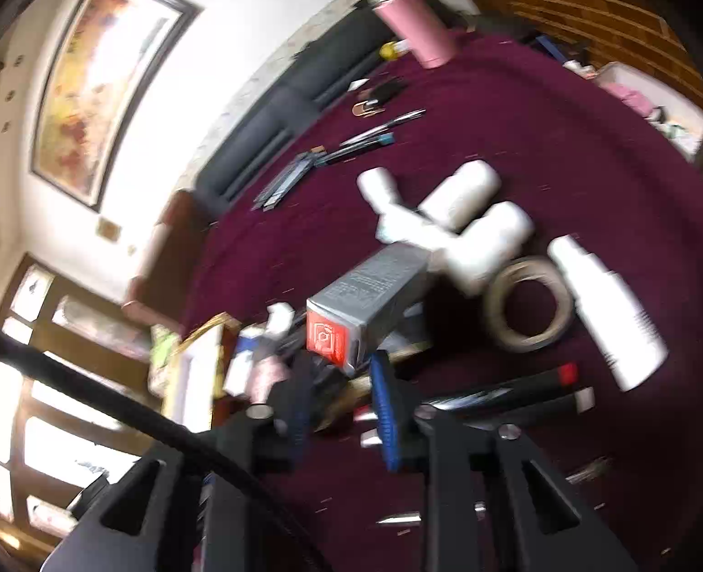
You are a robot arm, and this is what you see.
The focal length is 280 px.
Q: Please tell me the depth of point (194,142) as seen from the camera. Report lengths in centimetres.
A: 144.8 centimetres from the camera.
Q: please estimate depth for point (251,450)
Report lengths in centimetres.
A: 6.1 centimetres from the camera.
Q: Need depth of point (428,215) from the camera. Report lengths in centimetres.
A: About 20.1 centimetres from the camera.
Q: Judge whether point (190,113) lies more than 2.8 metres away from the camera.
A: no
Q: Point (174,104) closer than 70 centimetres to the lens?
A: no
